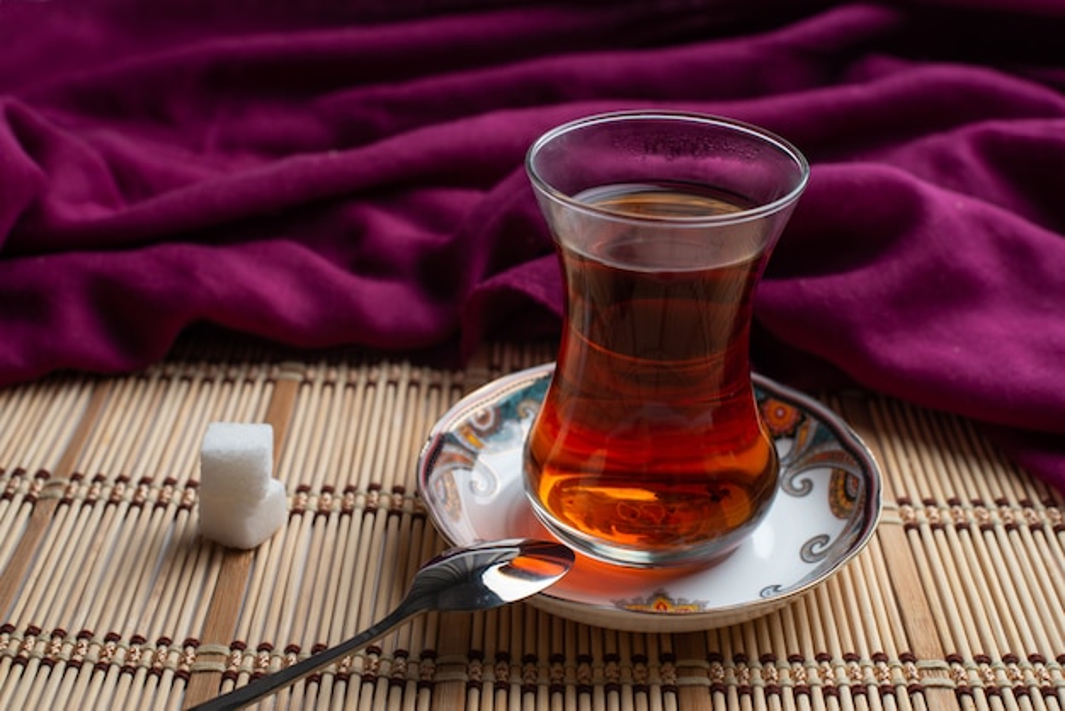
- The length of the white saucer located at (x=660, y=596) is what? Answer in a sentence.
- It measures roughly 107 mm.
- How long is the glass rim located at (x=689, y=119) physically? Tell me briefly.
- Around 62 mm long.
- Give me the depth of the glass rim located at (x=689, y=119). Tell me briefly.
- 447 mm, roughly.
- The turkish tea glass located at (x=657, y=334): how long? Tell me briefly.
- About 101 mm, I think.
